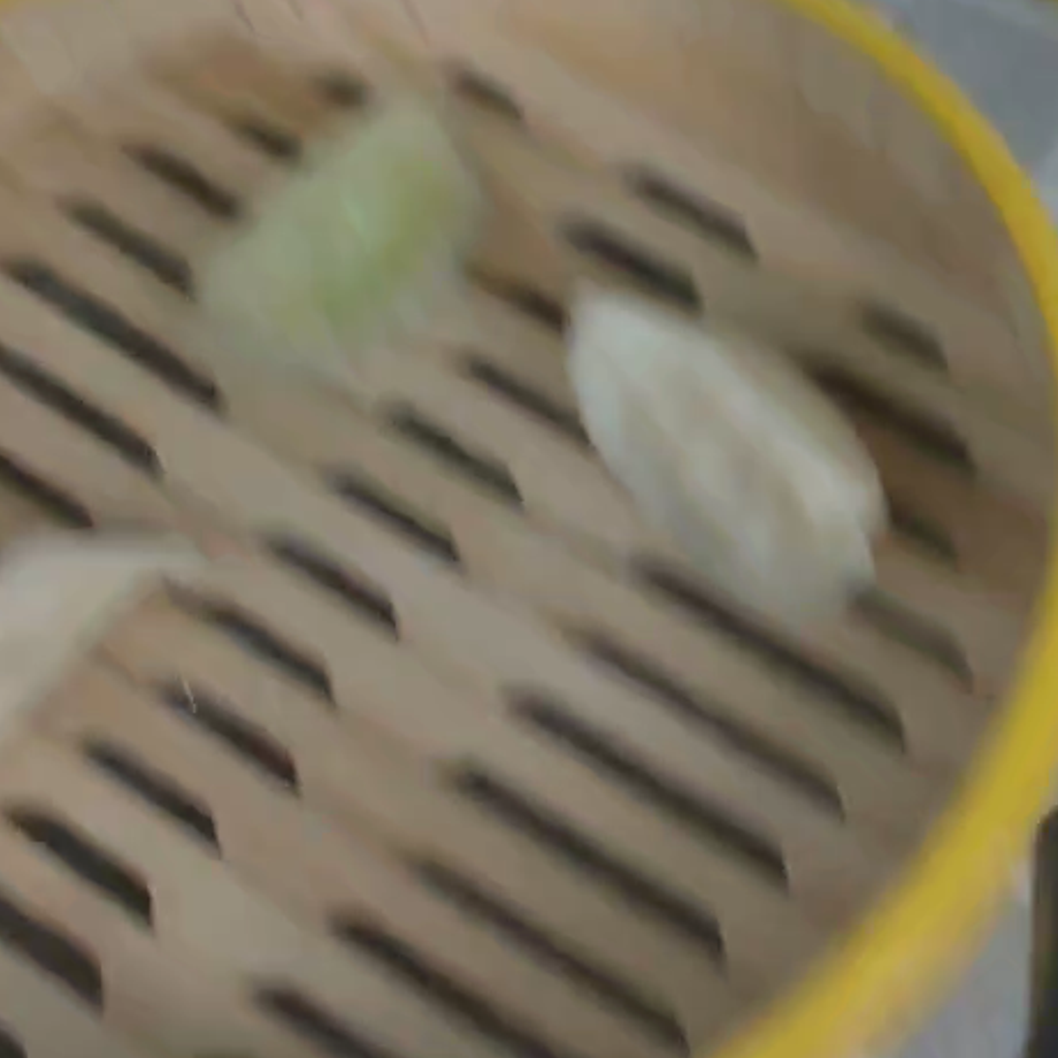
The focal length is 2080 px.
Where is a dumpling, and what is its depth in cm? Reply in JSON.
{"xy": [727, 445], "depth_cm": 29.2}
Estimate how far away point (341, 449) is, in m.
0.322
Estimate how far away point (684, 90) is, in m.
0.333
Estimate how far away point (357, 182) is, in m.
0.324
